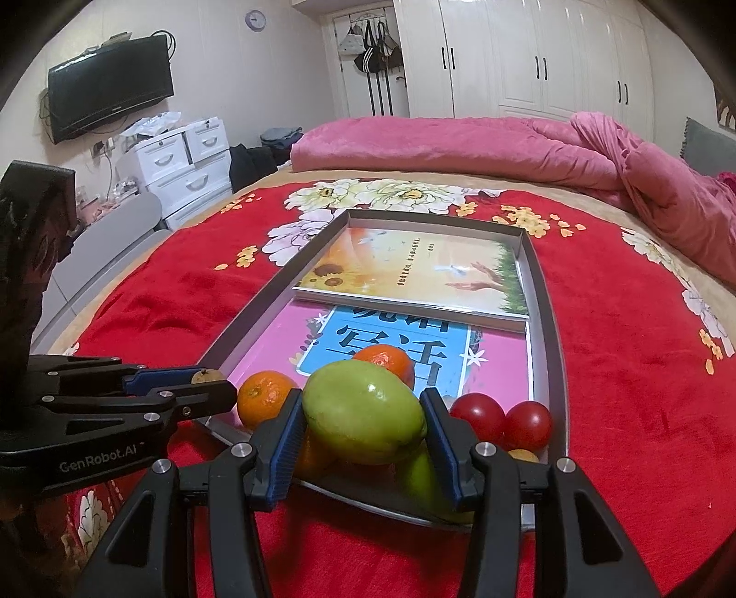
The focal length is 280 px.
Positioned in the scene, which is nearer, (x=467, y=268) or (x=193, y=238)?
(x=467, y=268)

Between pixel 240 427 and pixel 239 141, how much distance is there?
7.411 ft

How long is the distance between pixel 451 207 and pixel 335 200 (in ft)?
0.61

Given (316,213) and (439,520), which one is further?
(316,213)

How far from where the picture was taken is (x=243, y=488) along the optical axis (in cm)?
6.2

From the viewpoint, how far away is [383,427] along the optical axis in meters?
0.09

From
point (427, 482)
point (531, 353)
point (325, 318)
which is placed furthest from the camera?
point (325, 318)

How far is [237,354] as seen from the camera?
20.3 centimetres

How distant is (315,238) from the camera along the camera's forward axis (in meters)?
0.29

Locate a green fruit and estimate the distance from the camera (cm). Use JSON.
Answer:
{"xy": [364, 416], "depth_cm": 9.2}

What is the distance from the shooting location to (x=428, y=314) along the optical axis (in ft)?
0.72

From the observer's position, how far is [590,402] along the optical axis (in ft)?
0.46

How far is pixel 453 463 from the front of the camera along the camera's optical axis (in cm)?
7.1

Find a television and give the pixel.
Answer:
(111, 104)

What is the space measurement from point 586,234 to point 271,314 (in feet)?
1.31

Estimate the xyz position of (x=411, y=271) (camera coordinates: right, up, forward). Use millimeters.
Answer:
(44, 48, 262)

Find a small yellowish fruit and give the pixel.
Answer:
[522, 456]

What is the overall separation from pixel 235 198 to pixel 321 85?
2.85 metres

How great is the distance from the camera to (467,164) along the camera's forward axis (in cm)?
55.1

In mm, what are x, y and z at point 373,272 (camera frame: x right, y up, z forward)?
(8, 47, 263)
